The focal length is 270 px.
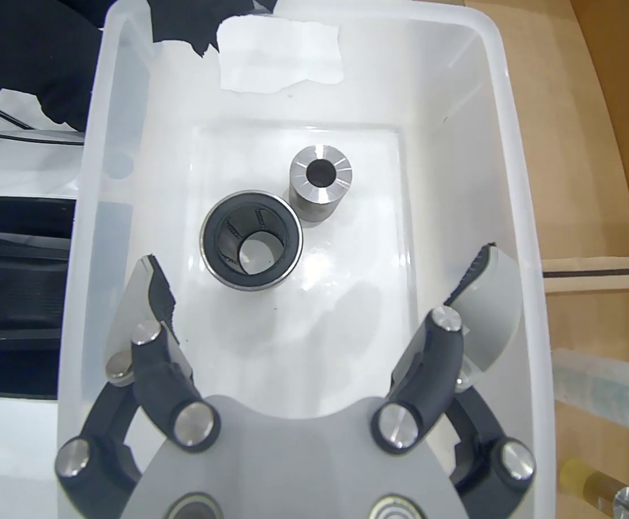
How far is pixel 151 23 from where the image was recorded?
12.1 centimetres

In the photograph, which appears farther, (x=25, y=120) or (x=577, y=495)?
(x=25, y=120)

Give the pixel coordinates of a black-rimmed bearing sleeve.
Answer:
[250, 240]

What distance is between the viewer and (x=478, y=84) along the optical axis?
0.134 meters

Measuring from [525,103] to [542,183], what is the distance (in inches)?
3.11

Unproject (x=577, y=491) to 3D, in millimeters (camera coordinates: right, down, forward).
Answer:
(205, 182, 199)

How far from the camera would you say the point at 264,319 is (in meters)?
0.200

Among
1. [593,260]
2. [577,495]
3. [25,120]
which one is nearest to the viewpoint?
[593,260]

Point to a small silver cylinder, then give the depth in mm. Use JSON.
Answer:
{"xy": [321, 179], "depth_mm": 167}

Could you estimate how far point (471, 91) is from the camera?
0.459 ft

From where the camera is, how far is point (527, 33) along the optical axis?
241 mm

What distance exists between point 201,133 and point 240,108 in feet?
0.121

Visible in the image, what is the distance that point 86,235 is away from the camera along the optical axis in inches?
4.05

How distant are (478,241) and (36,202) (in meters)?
0.612

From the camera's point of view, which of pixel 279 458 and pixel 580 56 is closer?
pixel 279 458

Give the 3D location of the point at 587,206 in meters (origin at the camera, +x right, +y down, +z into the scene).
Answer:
(0.242, -0.046, 0.227)

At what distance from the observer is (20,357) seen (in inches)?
18.32

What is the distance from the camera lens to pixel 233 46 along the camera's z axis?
139mm

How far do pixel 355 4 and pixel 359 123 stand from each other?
0.097 meters
